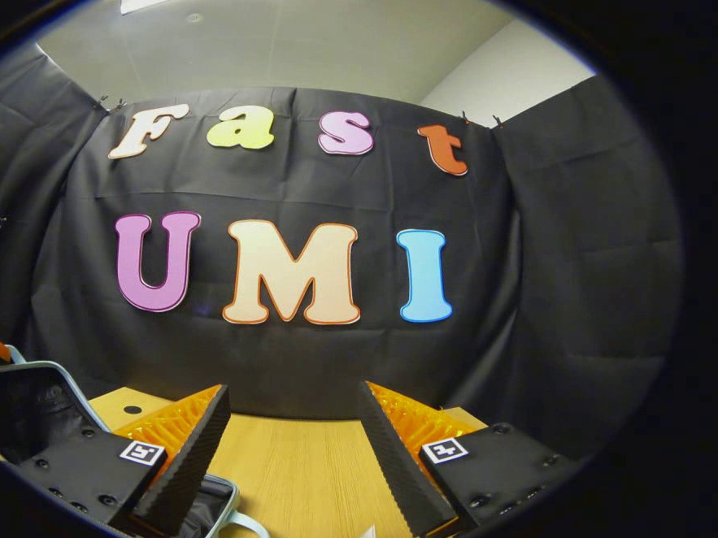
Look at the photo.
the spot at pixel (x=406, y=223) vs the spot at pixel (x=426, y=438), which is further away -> spot at pixel (x=406, y=223)
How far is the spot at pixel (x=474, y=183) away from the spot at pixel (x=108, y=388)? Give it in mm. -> 1600
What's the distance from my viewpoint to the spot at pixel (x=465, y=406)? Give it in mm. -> 814
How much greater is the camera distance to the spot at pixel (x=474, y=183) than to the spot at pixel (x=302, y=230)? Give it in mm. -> 207
